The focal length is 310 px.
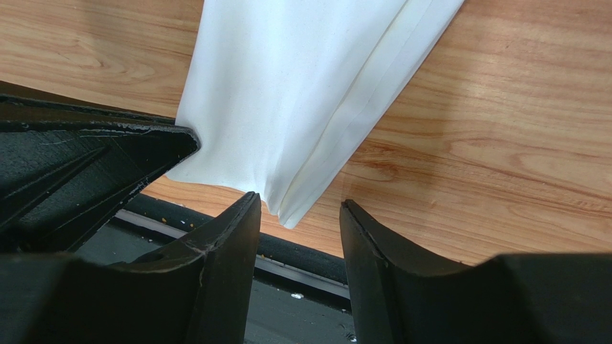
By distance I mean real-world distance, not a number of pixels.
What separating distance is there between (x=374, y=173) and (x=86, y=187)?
0.118 m

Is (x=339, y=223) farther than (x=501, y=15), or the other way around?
(x=339, y=223)

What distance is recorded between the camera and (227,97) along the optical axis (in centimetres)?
13.8

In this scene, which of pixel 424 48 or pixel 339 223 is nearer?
pixel 424 48

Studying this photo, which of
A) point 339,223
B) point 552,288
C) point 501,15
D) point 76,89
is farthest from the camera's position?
point 76,89

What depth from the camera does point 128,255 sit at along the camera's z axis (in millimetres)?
235

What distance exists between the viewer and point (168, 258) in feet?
0.251

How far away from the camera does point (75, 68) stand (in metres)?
0.175

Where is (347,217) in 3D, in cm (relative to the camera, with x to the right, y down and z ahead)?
(1.9, 1.9, 12.9)

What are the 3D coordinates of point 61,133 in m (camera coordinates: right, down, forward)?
(-0.080, -0.012, 0.102)

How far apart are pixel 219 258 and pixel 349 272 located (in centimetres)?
6.3

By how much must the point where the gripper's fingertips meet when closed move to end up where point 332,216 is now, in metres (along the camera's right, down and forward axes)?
(0.016, 0.006, 0.008)

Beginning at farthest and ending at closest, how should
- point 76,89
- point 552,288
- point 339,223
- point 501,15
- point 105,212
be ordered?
point 76,89
point 339,223
point 105,212
point 501,15
point 552,288

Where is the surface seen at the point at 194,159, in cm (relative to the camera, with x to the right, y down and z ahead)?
(-5.3, -0.5, 15.3)

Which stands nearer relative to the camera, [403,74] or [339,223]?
[403,74]

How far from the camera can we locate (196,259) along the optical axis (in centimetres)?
7.6

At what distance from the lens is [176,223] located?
0.706ft

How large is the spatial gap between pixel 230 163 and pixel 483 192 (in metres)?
0.115

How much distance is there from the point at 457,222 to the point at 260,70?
0.109m

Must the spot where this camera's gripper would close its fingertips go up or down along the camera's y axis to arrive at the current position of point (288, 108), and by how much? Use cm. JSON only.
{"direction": "up", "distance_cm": 4.5}

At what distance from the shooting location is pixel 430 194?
0.442ft

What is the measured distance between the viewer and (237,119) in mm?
143

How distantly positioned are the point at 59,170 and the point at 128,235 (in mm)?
134

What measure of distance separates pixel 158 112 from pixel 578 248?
205 millimetres

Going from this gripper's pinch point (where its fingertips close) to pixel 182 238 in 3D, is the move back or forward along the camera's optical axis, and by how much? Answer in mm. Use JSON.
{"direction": "back", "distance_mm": 54}

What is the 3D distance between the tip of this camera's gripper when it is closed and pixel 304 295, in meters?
0.072

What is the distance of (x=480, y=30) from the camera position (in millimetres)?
104
